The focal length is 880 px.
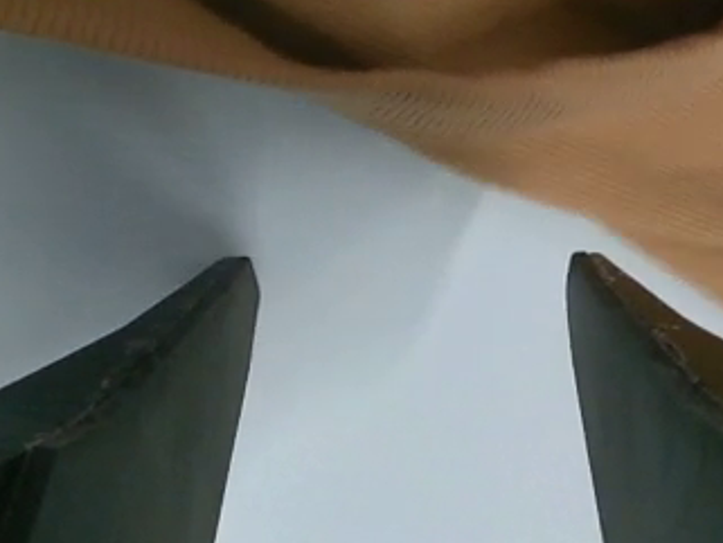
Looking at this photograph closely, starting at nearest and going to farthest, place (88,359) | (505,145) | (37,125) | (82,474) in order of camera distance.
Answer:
(82,474) → (88,359) → (37,125) → (505,145)

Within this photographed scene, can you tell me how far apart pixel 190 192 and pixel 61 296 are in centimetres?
2.5

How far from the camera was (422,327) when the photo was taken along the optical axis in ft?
0.586

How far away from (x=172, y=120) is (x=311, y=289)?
42 mm

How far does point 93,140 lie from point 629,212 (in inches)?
4.21

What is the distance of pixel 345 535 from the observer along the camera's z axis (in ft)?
0.628

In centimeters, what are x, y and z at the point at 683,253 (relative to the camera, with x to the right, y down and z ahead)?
(7.6, -0.4, 20.3)

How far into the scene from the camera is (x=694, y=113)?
0.177m

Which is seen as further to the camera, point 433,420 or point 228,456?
point 433,420

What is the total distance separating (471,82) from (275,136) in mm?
34

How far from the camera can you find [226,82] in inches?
5.28

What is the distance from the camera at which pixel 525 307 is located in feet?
0.631

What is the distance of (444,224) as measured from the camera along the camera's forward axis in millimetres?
170

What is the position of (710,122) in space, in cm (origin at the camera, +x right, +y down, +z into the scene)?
(7.5, -3.2, 18.1)

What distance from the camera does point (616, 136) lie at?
0.167 meters

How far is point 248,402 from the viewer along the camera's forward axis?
16.4 cm

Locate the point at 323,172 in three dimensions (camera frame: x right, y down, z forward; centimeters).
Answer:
(-0.6, -1.7, 15.1)

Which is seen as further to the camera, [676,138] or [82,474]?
[676,138]

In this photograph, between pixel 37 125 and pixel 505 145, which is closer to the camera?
pixel 37 125

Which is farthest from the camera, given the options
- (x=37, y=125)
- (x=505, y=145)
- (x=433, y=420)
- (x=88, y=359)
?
(x=433, y=420)

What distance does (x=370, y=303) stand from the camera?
0.168 meters

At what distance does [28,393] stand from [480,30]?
0.087 meters

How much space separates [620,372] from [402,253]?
64 millimetres
